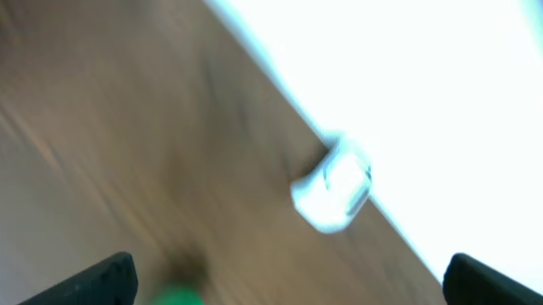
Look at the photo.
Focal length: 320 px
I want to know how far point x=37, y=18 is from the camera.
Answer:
41.3 centimetres.
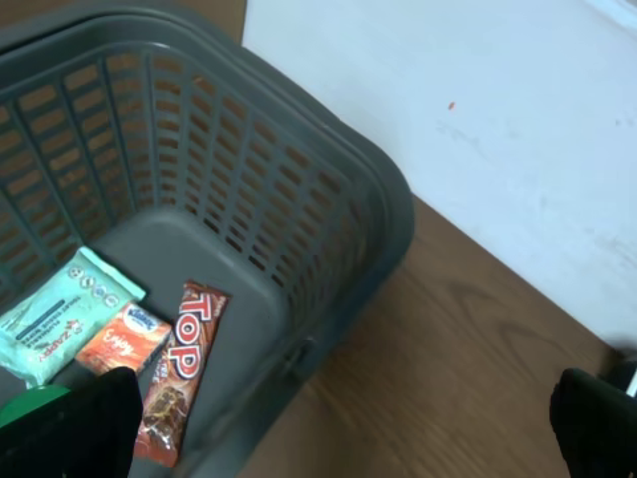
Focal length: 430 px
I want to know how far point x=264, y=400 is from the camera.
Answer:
22.9 centimetres.
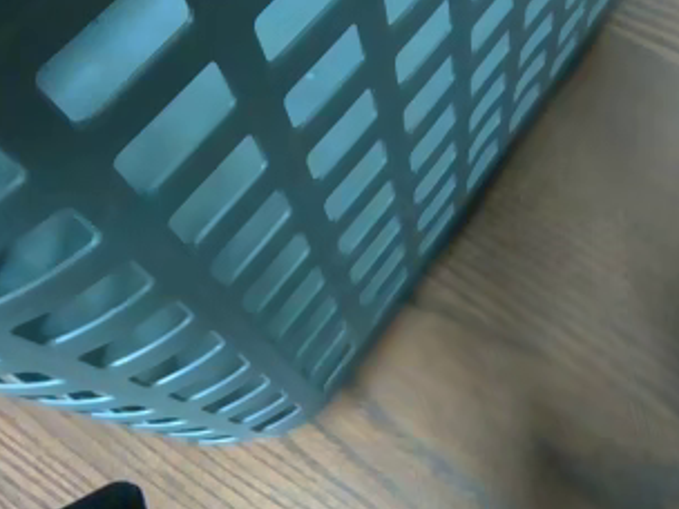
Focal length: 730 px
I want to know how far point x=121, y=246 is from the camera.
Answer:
14.6 centimetres.
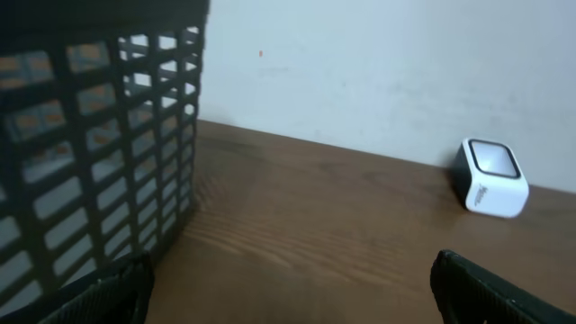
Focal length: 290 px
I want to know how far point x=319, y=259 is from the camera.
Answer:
35.2 centimetres.
